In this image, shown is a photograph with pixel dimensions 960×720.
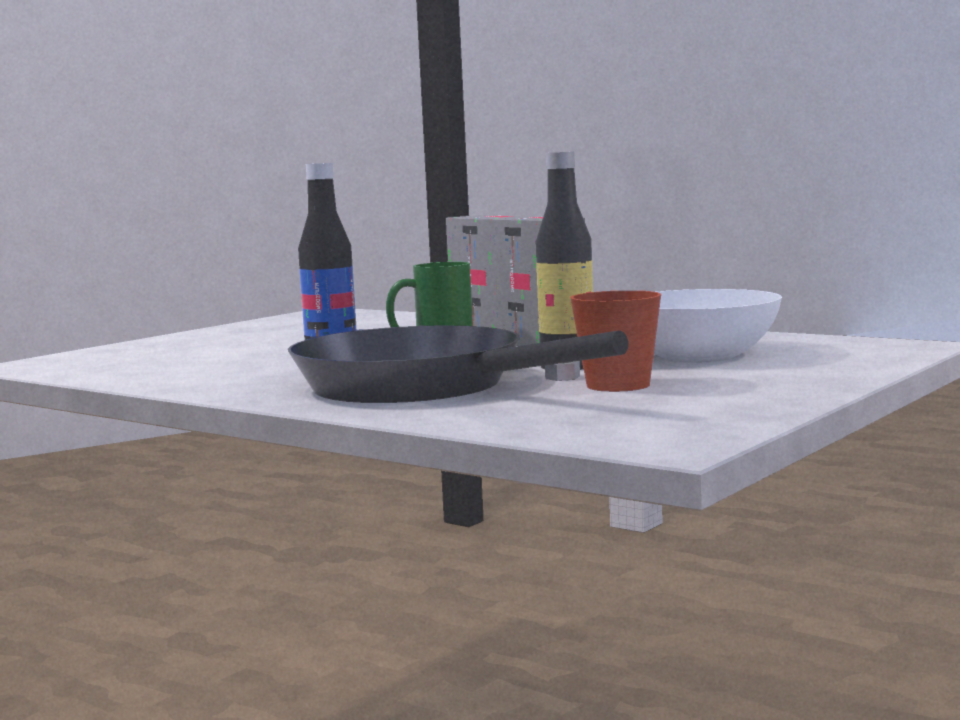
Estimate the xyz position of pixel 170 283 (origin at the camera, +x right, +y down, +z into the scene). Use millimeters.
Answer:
(-1074, -266, 4339)

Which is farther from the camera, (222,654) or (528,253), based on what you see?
(222,654)

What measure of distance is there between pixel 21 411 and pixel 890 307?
3.990 m

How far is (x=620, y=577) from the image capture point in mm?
2726

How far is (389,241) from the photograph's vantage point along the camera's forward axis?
4.717m

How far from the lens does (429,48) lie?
297.7cm

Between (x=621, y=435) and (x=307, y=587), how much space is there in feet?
6.080

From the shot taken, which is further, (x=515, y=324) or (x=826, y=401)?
(x=515, y=324)

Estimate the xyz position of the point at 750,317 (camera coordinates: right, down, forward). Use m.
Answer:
(0.283, -0.044, 1.306)

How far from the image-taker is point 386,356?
1394mm

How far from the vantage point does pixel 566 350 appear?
112.3 cm

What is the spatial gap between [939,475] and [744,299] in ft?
7.317

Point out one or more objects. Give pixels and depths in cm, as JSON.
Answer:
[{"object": "mug", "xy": [437, 294], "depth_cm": 144.9}, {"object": "cup", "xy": [627, 320], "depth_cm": 118.9}]

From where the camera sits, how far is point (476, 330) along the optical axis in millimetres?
1380

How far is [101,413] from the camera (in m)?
1.356

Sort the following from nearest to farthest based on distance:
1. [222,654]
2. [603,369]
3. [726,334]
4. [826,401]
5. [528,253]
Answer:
[826,401] → [603,369] → [726,334] → [528,253] → [222,654]

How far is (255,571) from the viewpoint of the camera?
113.45 inches

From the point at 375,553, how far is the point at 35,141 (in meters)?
2.005
